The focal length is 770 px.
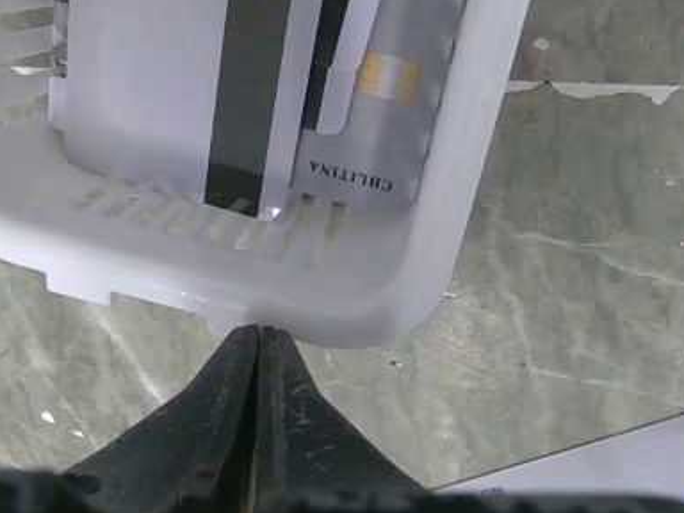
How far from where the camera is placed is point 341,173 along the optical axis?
0.16 m

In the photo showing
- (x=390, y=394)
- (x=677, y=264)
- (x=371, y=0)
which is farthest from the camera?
(x=390, y=394)

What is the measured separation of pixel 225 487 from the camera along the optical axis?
0.08 meters

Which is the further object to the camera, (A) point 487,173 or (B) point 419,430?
(B) point 419,430

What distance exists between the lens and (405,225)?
0.16 meters

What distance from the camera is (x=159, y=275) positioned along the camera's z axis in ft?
0.49

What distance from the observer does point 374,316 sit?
5.56 inches

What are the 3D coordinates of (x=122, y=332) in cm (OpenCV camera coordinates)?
(-6.0, 2.0, 20.5)

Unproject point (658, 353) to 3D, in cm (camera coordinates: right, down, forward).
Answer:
(7.1, 2.2, 17.7)

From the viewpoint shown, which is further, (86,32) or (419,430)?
(419,430)

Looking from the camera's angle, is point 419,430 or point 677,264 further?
point 419,430

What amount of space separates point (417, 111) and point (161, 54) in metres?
0.06

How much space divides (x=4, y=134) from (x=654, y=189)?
135 mm

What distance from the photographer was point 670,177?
0.533 ft

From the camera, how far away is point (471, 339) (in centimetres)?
18.5

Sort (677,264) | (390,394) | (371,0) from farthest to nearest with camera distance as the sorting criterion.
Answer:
1. (390,394)
2. (677,264)
3. (371,0)

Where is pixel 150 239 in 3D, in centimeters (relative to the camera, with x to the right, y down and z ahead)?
(-4.0, -0.4, 15.8)

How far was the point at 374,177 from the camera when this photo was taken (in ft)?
0.53

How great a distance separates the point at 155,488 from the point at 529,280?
0.396ft

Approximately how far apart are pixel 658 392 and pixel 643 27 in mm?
82

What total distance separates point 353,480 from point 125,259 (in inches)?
3.50

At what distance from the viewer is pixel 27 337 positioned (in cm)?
21.2

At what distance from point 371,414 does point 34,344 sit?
0.10 meters
